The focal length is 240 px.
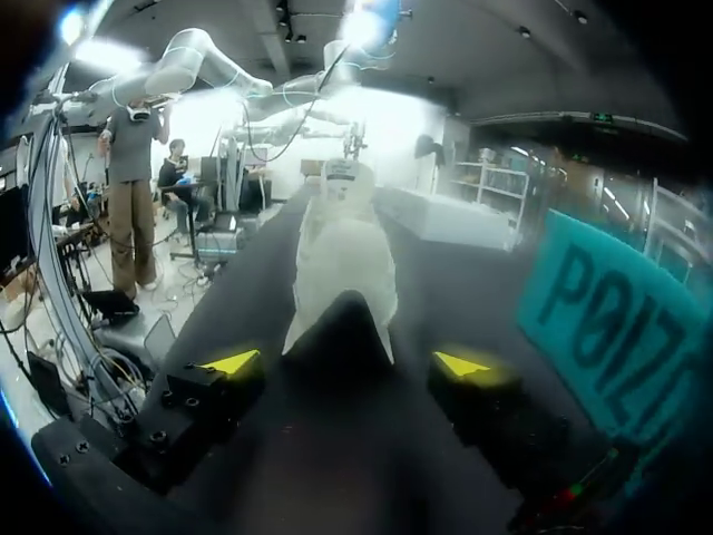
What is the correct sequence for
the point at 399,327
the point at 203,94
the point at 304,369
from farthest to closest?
the point at 203,94 > the point at 399,327 > the point at 304,369

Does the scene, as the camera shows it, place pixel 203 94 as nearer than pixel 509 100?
No

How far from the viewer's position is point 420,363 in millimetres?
191

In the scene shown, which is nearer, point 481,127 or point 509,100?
point 509,100

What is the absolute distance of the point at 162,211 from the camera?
3537 millimetres

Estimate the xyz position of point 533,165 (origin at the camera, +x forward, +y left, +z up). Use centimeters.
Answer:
(237.8, -268.1, 152.8)

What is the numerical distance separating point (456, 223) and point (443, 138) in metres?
5.097

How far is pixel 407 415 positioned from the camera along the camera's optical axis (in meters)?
0.143

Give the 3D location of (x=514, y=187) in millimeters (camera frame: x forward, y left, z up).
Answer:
(2827, -2569, 1286)

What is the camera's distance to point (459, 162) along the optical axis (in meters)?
4.607

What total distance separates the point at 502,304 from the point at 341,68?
0.700 metres

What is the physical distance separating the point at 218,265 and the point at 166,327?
1.169m

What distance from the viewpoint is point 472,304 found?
0.958ft

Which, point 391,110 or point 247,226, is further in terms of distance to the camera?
point 391,110

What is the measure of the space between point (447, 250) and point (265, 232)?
1.350ft

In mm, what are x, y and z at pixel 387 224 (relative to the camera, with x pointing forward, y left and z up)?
(657, -109, 131)

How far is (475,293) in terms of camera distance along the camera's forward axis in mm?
324

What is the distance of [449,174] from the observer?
4.723m

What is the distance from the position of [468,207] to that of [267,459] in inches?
25.67

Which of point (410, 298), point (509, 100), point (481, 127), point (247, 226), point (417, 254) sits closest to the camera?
point (410, 298)

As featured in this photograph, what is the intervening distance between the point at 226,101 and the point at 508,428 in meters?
4.815

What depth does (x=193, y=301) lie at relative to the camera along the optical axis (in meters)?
1.406

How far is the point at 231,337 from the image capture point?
19.5 cm
